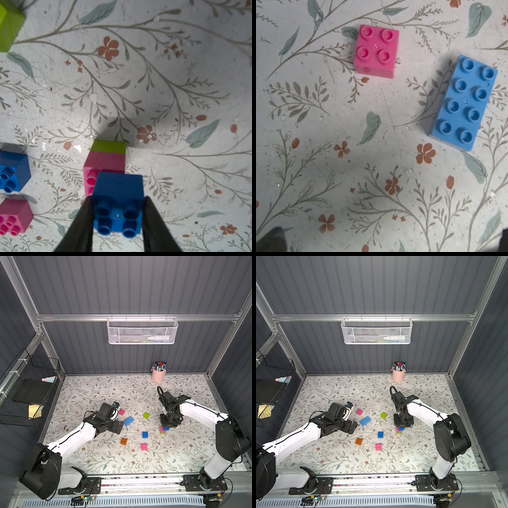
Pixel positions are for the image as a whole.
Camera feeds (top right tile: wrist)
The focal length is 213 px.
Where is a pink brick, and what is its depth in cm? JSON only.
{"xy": [376, 51], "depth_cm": 16.4}
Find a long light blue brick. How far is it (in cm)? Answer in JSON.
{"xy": [464, 102], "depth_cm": 16.0}
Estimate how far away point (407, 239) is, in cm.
16.6
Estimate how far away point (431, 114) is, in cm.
17.8
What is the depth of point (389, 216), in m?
0.168
